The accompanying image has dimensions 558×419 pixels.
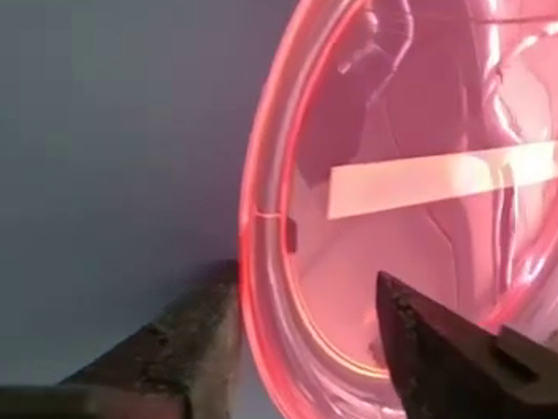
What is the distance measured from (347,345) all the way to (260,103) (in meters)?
0.064

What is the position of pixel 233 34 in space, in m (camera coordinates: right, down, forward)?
(-0.008, -0.031, 0.090)

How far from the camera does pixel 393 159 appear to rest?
0.120 meters

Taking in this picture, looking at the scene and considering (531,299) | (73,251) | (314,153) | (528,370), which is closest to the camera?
(528,370)

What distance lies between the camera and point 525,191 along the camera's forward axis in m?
0.155

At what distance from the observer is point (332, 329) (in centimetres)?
12.3

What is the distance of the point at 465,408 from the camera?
7.0cm

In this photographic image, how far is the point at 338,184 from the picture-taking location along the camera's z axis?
0.113 metres

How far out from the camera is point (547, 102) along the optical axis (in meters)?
0.151

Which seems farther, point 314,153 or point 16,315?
point 314,153

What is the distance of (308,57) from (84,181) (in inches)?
1.90

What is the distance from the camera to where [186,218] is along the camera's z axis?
94 millimetres

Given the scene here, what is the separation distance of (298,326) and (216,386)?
38mm

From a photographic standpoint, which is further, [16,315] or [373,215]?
[373,215]

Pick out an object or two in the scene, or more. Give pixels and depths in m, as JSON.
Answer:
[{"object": "small translucent magenta plate", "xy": [463, 173], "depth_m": 0.136}]

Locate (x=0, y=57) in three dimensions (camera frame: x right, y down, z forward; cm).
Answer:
(-4.0, -2.2, 7.1)

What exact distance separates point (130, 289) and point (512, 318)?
0.127 metres

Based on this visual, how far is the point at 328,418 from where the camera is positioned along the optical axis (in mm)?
127
